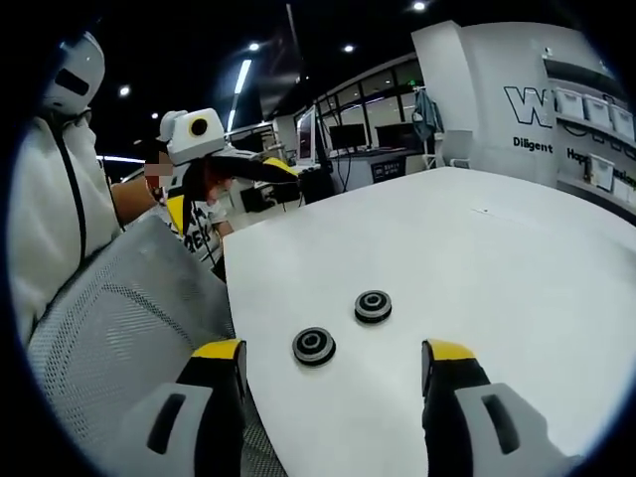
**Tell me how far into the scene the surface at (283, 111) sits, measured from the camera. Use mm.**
4757

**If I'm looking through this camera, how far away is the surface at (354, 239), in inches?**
16.4

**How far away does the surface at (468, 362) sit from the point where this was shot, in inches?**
3.7

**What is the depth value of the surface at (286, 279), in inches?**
13.2

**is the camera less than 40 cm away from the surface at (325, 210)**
No.

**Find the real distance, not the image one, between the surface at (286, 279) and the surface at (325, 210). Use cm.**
32.8

